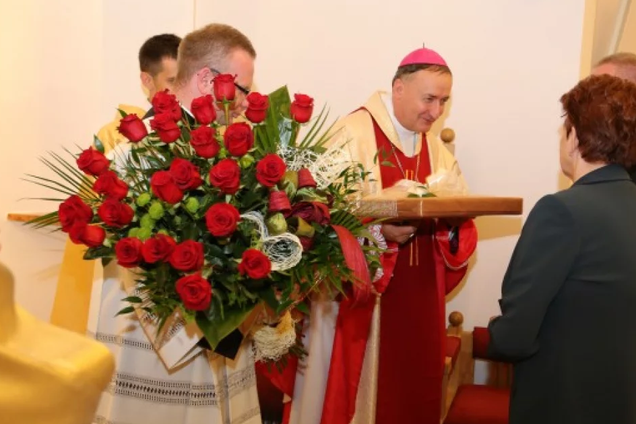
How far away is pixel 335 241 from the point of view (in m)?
2.23

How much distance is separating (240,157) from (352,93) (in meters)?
2.92

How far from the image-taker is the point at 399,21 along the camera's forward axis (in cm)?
485

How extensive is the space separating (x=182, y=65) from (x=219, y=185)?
82 cm

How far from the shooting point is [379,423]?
385 centimetres

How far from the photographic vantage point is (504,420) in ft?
12.6

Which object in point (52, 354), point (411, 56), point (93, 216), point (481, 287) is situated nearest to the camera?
point (52, 354)

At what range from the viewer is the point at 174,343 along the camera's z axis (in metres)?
2.42

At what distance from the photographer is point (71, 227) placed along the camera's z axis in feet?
6.85

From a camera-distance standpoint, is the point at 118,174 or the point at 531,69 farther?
the point at 531,69

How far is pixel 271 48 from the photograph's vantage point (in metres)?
5.15

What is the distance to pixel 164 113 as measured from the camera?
84.1 inches

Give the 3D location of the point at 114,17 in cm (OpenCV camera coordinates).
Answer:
(-136, -130, 498)

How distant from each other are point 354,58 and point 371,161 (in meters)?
1.30

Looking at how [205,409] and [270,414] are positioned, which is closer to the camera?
[205,409]

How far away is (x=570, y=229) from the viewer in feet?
7.54

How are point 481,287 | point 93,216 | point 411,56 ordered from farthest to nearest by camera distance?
1. point 481,287
2. point 411,56
3. point 93,216

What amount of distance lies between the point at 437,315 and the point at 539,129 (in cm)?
142

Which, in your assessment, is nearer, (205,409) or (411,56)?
(205,409)

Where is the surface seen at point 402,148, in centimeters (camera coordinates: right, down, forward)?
(48, -36, 411)

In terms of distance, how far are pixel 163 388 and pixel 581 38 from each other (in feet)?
10.8

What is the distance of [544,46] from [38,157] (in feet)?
10.4

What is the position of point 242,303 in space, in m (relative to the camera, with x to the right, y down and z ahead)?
(-0.22, 0.26, 2.15)
